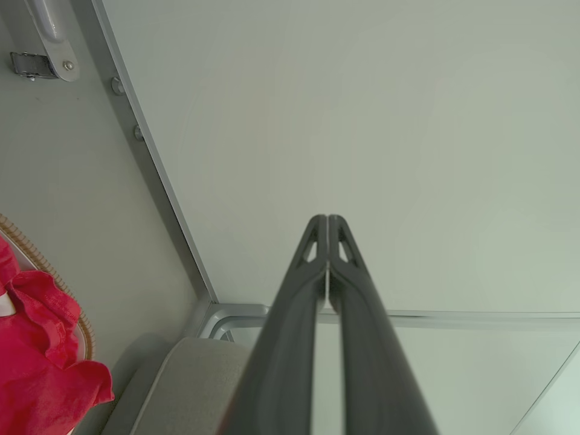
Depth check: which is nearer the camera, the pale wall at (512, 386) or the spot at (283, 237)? The closer one is the spot at (283, 237).
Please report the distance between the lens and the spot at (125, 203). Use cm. Depth: 69.3 cm.
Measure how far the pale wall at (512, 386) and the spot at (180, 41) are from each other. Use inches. 55.8 in or so.
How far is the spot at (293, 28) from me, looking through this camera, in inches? Looks like 18.8 in.
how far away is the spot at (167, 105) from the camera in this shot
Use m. Close to 0.600 m.
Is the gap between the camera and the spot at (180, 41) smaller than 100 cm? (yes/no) yes
